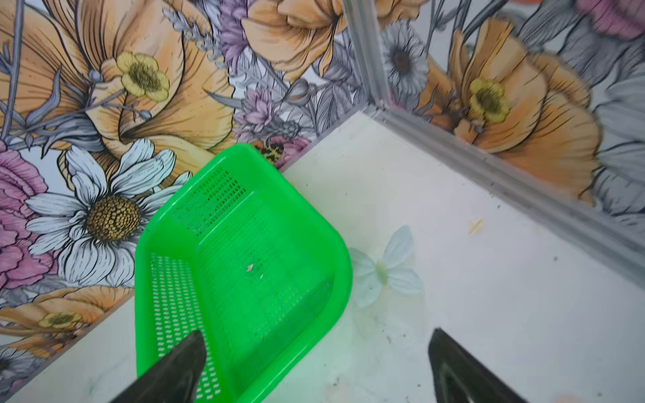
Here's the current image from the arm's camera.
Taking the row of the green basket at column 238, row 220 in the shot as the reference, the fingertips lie below it.
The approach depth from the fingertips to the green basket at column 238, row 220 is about 35 centimeters.
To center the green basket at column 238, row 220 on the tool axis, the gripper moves 16 centimeters left and 14 centimeters down.
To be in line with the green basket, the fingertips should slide 16 centimeters left.
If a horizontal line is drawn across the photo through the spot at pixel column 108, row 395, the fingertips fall above it.
